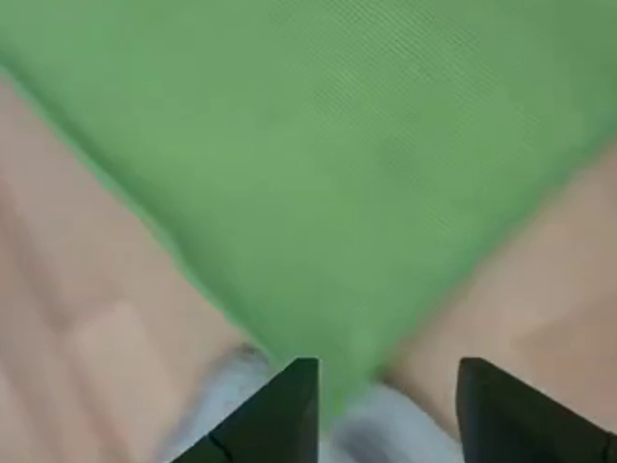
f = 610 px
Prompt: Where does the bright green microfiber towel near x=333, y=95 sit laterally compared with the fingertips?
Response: Around 1.3 cm to the left.

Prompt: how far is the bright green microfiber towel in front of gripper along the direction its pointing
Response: About 12.4 cm along the axis.

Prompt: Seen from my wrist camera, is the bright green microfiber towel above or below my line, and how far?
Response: Move 4.0 cm up.

